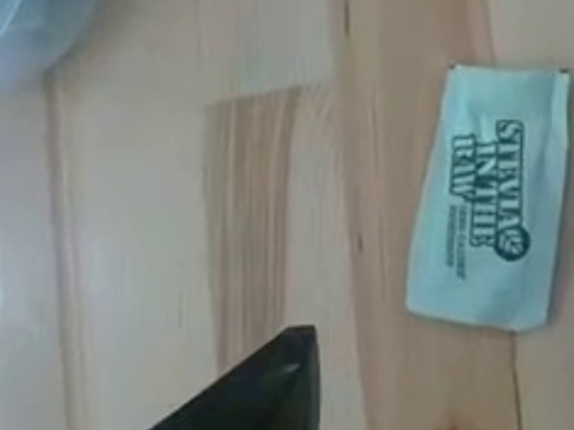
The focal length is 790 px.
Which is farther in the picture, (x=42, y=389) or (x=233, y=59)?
(x=42, y=389)

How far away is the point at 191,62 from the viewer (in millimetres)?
234

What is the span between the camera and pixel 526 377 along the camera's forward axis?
0.181 meters

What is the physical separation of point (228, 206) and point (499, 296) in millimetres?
81

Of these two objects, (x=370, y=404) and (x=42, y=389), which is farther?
(x=42, y=389)

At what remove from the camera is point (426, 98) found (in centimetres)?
19.7

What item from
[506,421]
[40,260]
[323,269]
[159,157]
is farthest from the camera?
[40,260]

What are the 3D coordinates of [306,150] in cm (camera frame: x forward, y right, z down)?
(21.3, 0.6, -1.7)

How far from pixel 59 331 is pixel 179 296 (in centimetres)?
4.6

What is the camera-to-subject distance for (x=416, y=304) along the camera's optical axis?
0.194m

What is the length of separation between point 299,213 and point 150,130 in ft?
0.183

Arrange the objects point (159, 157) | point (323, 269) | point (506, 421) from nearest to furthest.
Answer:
point (506, 421) → point (323, 269) → point (159, 157)

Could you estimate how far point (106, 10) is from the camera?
25.0 centimetres

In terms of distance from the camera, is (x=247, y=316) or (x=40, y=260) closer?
(x=247, y=316)

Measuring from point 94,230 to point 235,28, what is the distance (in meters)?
0.075

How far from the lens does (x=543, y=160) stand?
180mm

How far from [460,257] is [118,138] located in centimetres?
11.3

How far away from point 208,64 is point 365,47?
0.049 metres

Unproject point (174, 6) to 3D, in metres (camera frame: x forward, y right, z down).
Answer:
(0.238, -0.032, -0.061)

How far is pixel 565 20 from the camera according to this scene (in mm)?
181

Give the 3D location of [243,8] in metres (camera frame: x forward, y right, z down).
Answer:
(0.226, -0.012, -0.058)

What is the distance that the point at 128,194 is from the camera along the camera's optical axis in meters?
0.242

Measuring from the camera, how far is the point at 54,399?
252 mm
